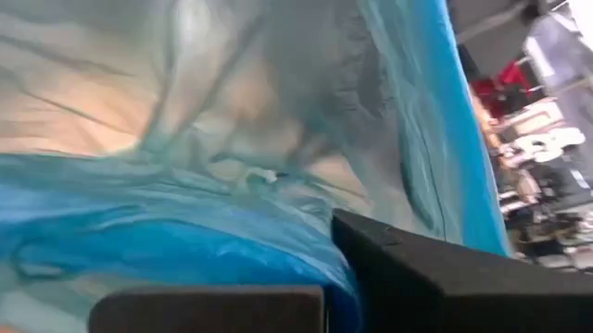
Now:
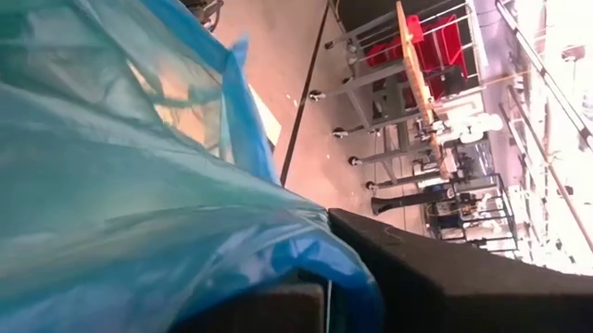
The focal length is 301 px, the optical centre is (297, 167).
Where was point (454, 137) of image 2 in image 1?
[527, 157]
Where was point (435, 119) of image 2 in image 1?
[501, 142]
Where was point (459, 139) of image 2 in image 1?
[533, 158]
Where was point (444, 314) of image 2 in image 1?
on the gripper
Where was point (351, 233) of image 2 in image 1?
on the gripper
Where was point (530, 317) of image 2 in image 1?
on the gripper
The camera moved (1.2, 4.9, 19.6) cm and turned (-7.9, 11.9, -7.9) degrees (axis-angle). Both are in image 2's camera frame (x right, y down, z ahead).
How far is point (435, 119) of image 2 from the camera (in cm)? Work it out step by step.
In image 1: (501, 142)
Lens distortion: small
Without the rotation = (501, 142) rotated by (7.9, -11.9, 7.9) degrees = (426, 126)
Parallax in x = 426 − 435 = -9 px, too small to triangulate
Depth ≈ 333.2 cm
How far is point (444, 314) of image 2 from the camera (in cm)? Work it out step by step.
In image 1: it moves with the camera, so can't triangulate
Depth ≈ 3.5 cm
